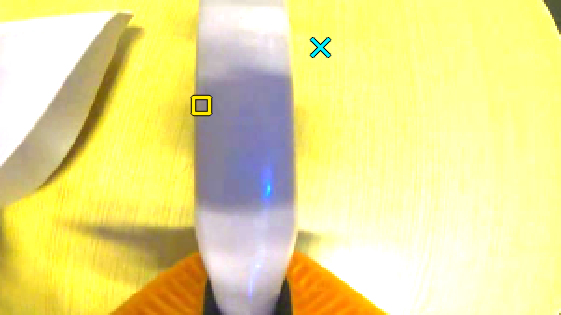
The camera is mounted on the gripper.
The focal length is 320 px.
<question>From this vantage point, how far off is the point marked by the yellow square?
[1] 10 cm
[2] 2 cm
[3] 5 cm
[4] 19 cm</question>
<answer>1</answer>
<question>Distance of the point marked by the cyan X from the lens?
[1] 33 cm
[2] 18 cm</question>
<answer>2</answer>
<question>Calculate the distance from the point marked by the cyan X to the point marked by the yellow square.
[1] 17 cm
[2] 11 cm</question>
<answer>2</answer>
